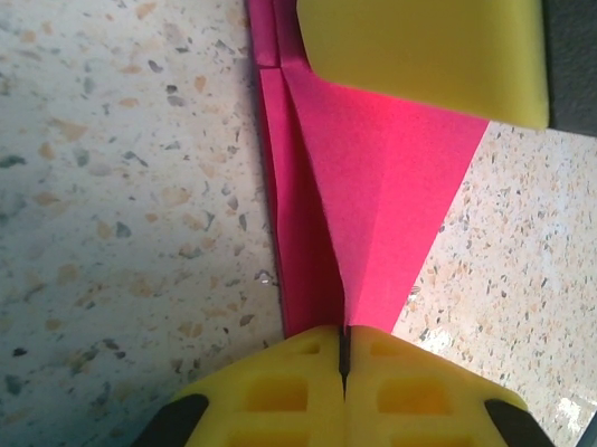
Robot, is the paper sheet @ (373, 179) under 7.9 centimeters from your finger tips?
yes
